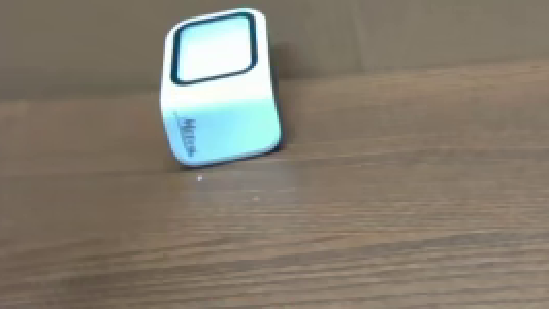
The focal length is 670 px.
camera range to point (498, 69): 587 millimeters
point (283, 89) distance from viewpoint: 661 millimeters
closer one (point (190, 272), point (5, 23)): point (190, 272)
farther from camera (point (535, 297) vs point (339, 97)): point (339, 97)
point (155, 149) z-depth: 609 millimeters
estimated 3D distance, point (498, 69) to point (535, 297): 296 millimeters
